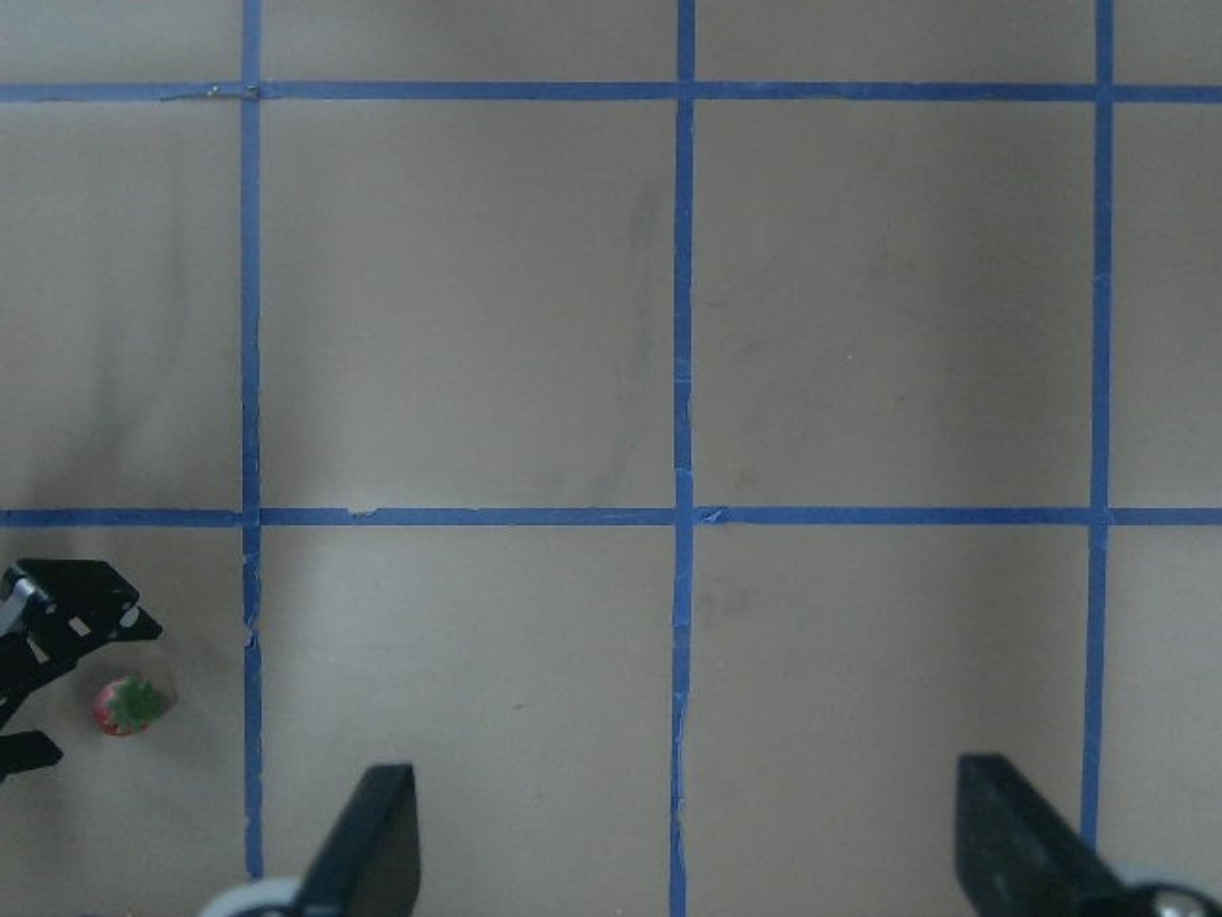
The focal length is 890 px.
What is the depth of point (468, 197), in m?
0.491
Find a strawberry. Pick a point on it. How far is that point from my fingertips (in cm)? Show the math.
Where the fingertips would meet: at (680, 780), depth ≈ 16.0 cm
Strawberry: at (128, 702), depth ≈ 47.8 cm
Ahead = object depth − fingertip depth = 47.8 − 16.0 = 31.8 cm
Right of the fingertips ≈ -27.4 cm
Down from the fingertips ≈ 7.3 cm
Total distance = √(ahead² + right² + down²) = √(31.8² + (-27.4)² + 7.3²) = 42.6 cm
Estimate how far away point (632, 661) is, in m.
0.504
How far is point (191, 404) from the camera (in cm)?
49.5
